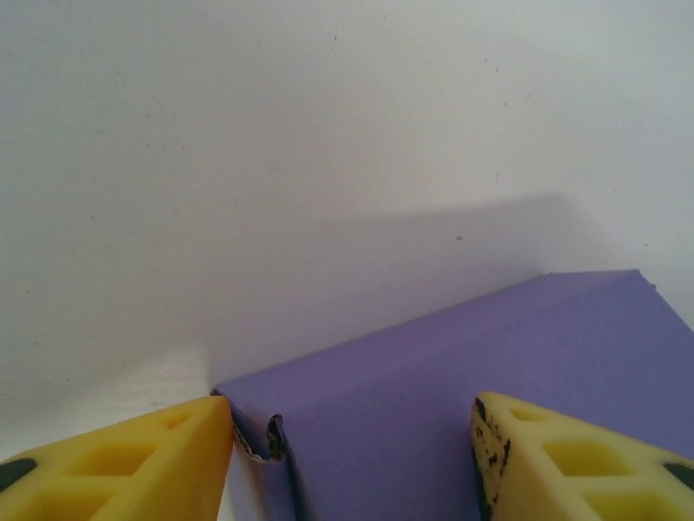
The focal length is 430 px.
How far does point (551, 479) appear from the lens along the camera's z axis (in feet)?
0.20

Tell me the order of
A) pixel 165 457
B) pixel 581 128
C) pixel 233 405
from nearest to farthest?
pixel 165 457
pixel 233 405
pixel 581 128

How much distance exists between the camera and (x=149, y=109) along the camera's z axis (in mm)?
102

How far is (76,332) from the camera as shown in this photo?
98mm

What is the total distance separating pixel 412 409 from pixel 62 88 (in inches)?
4.11

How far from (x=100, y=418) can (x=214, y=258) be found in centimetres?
4.7

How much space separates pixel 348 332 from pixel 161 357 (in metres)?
0.06

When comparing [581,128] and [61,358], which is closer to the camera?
[61,358]

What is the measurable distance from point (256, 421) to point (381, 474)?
0.03 meters

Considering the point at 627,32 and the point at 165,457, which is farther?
the point at 627,32

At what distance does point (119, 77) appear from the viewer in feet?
0.32

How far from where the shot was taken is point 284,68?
0.12 m

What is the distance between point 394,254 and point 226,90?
0.236 ft

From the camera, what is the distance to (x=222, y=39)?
0.359ft

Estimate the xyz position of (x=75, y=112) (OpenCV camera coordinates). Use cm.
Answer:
(-6.0, -3.3, 9.4)

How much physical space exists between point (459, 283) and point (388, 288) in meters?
0.03

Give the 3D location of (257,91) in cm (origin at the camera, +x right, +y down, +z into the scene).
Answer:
(-2.3, -4.6, 11.5)

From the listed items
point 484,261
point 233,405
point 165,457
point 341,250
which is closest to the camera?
point 165,457

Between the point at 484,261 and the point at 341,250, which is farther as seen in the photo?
the point at 484,261

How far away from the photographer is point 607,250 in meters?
0.21

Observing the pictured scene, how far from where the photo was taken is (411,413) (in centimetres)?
9.2

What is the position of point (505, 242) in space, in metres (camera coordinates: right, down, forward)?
(0.066, -0.007, 0.172)

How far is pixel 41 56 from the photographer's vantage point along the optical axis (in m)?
0.09
